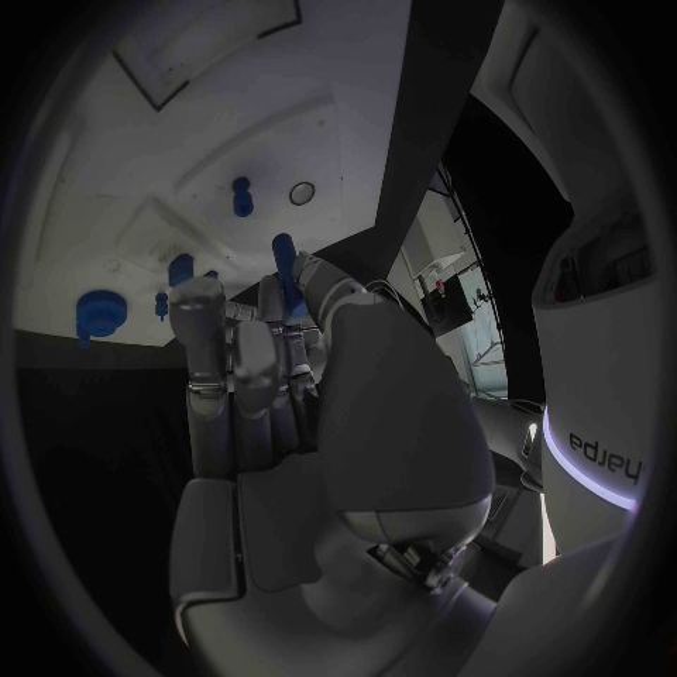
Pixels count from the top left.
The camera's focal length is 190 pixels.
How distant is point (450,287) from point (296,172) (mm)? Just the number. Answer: 1654
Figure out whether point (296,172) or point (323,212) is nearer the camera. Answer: point (296,172)
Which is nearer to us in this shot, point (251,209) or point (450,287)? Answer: point (251,209)
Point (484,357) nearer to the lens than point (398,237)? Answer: Nope.
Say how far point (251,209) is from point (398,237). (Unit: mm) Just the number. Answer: 268
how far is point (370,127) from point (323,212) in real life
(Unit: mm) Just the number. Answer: 79
